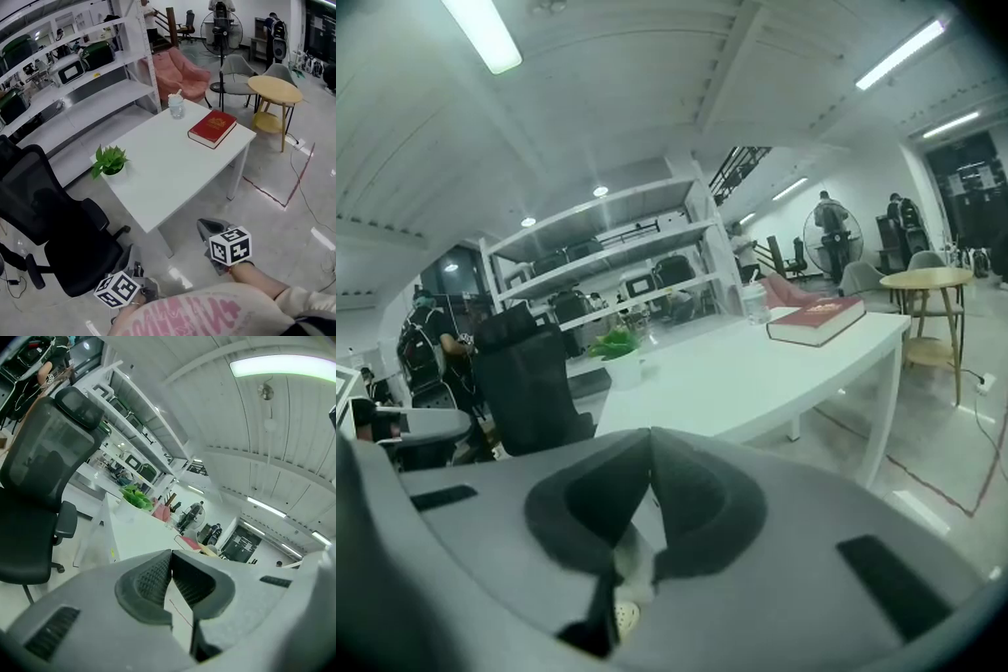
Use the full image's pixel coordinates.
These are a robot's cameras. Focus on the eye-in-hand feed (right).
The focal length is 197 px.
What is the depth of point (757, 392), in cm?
31.5
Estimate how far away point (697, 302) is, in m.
4.512
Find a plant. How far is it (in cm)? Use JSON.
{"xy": [617, 351], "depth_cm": 51.0}
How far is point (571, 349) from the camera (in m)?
2.709
